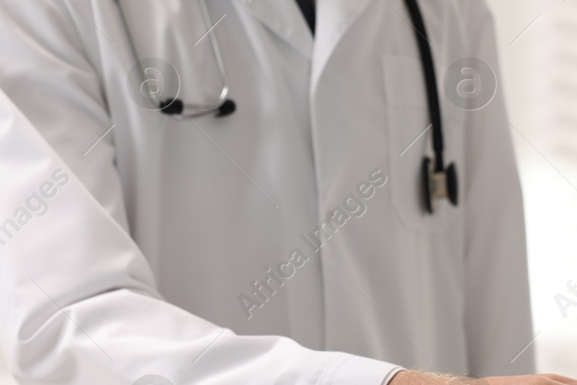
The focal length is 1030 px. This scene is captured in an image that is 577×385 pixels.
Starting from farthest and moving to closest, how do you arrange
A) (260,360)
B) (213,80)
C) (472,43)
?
1. (472,43)
2. (213,80)
3. (260,360)

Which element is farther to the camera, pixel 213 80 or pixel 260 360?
pixel 213 80

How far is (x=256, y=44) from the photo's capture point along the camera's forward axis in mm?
1072

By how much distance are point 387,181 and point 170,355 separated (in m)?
0.34

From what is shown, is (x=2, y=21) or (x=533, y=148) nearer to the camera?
(x=2, y=21)

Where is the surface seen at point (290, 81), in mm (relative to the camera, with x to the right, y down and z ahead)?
(3, -114, 1078)

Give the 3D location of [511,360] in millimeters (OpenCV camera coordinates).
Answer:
(253, 191, 1154)

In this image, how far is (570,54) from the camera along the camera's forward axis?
195cm

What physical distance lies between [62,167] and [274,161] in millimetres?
220

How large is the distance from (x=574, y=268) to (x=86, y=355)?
4.01 ft

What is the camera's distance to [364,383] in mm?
859

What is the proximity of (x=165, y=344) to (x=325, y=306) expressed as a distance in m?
0.21

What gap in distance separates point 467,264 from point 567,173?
824 millimetres

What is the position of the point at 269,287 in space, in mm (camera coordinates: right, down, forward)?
(-19, 96, 1028)

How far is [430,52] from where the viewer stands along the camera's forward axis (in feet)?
3.81

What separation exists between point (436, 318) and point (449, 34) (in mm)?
339

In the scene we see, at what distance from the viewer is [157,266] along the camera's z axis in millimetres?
1014

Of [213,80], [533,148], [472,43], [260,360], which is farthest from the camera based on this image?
[533,148]

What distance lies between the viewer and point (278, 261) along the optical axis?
1.03 m

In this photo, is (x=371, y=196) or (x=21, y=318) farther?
(x=371, y=196)

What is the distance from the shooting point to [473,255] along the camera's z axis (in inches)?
47.0

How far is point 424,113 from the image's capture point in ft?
3.77

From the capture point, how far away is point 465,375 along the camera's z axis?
3.83 feet
